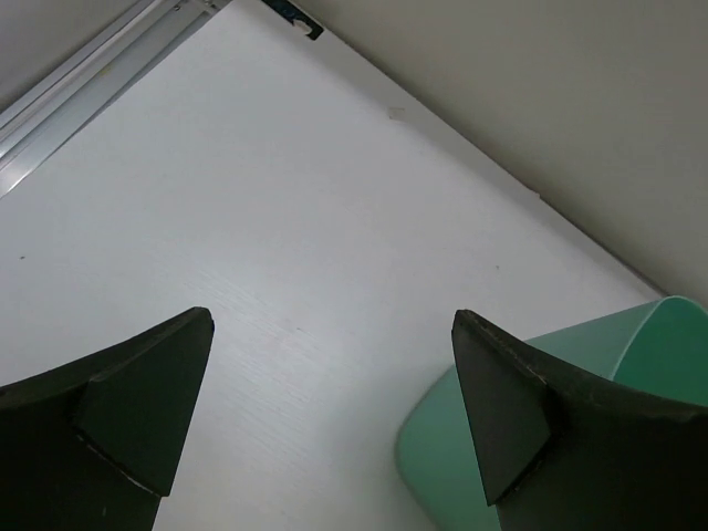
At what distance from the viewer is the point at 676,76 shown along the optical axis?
0.492 meters

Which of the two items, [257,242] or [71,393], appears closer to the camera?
[71,393]

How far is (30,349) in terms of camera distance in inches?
14.64

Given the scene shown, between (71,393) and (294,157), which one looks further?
(294,157)

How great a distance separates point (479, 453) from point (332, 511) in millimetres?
359

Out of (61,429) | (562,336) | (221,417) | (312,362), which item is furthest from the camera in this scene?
(312,362)

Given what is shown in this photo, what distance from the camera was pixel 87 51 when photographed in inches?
18.98

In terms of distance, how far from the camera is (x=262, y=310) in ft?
1.516

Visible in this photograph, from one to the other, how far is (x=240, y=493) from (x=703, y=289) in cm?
78.4

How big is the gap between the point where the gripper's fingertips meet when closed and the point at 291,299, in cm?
33.3

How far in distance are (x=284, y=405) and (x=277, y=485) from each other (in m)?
0.073

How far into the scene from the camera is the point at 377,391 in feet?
1.584

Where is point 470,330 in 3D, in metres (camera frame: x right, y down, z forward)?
(0.037, 0.018, 0.128)

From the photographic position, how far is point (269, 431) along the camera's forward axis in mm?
425

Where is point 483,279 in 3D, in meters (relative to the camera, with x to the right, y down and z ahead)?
(0.189, 0.013, 0.593)

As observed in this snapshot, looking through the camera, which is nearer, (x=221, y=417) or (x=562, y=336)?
(x=562, y=336)

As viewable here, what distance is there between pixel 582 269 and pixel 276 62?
549mm

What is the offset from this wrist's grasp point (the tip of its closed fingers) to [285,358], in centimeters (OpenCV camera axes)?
(-5.7, 7.7, 30.5)

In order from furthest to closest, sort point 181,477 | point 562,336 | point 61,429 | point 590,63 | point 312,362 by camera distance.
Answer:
point 590,63
point 312,362
point 181,477
point 562,336
point 61,429

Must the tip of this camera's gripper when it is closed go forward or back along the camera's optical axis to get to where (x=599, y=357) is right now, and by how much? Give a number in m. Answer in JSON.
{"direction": "forward", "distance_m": 0.144}

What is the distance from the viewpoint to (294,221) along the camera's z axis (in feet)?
1.670

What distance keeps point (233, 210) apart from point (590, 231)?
0.584 m

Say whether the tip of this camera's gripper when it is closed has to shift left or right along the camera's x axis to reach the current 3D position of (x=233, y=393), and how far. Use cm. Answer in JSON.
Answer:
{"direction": "left", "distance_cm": 10.4}

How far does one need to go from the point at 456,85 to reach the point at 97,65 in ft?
1.501

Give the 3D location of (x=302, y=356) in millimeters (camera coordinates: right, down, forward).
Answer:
(-46, 93, 463)

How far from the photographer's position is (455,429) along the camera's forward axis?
38.4 cm

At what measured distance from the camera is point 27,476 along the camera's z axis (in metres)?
0.066
